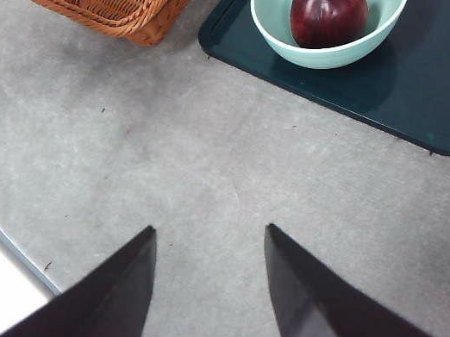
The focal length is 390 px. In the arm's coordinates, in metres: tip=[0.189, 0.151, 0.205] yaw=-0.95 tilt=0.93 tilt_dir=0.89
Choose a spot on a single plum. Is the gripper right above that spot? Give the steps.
Single plum: pixel (328, 9)
Going straight down, the gripper lands at: (296, 308)
Gap right in the image ≈ 0.056 m
Gap up in the image ≈ 0.207 m
Image right, in the arm's axes = (cos(yaw), sin(yaw)) = (cos(-0.95), sin(-0.95)) = (0.582, -0.813)
Image up, in the arm's axes = (-sin(yaw), cos(yaw)) = (0.813, 0.582)
Move = gap right × image right + gap up × image up = 0.056 × (0.582, -0.813) + 0.207 × (0.813, 0.582) = (0.201, 0.075) m
New position = tip + move = (0.189, 0.151) + (0.201, 0.075) = (0.390, 0.226) m
Length of the move = √(0.201² + 0.075²) = 0.215 m
Lined up (within 0.02 m)? 0.215 ≥ 0.02, so no
